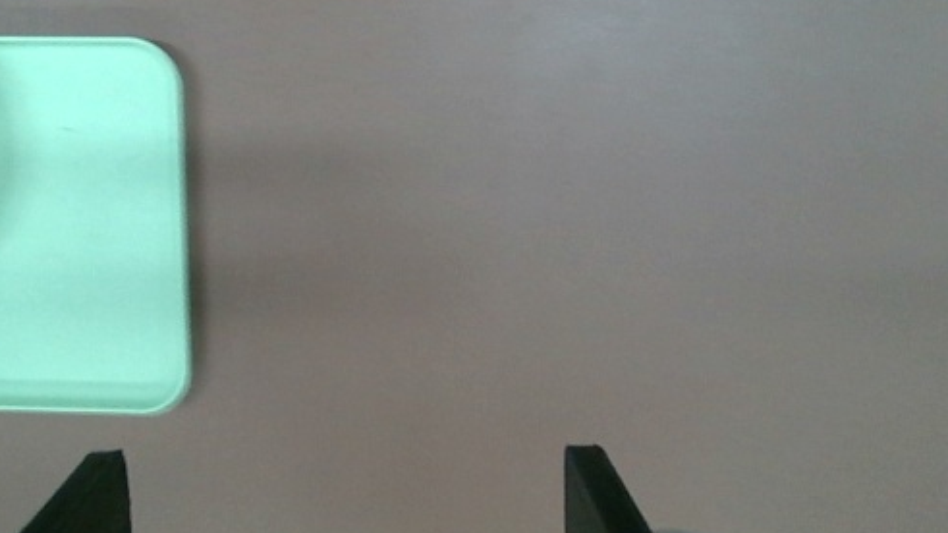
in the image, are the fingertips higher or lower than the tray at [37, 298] In the image, the fingertips appear lower than the tray at [37, 298].
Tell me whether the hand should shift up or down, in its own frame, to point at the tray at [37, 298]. For pointing at the tray at [37, 298], the required vertical shift in the tool frame is down.
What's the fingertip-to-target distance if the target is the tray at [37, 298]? The fingertips are 441 mm from the tray at [37, 298].
